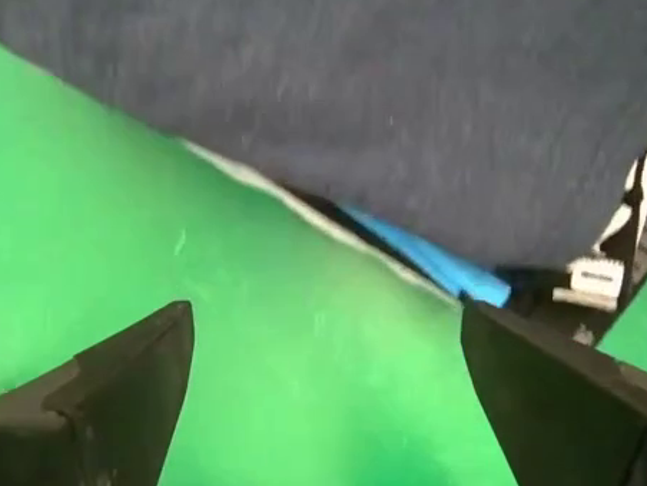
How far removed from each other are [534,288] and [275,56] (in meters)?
0.16

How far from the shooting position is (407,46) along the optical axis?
0.20 metres

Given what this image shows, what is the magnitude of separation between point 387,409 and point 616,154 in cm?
21.0

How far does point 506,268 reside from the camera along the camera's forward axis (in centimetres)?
22.3

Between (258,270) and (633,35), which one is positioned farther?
(258,270)

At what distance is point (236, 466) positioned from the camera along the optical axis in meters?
0.31

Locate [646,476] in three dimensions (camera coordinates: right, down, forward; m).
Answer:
(0.043, 0.031, 0.065)

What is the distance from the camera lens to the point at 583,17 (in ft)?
0.63

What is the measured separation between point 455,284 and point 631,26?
126 millimetres

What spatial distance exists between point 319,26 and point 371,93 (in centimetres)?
3.4

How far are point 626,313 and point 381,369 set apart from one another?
7.03 inches

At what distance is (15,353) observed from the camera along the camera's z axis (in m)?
0.28

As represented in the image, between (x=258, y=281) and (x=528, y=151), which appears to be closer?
(x=528, y=151)

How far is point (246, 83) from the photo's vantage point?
0.18 metres

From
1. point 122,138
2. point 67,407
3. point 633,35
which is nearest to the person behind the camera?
point 67,407

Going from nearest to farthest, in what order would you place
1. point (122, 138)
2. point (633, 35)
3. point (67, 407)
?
point (67, 407) < point (633, 35) < point (122, 138)

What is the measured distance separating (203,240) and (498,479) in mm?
268

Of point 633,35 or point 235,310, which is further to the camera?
point 235,310

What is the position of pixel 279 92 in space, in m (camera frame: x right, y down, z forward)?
(-0.018, -0.061, 0.187)

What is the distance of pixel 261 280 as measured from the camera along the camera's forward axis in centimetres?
30.3

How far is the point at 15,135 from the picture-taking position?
0.27m

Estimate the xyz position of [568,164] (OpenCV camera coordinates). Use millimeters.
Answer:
(100, -32, 197)

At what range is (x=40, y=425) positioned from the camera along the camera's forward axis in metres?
0.05
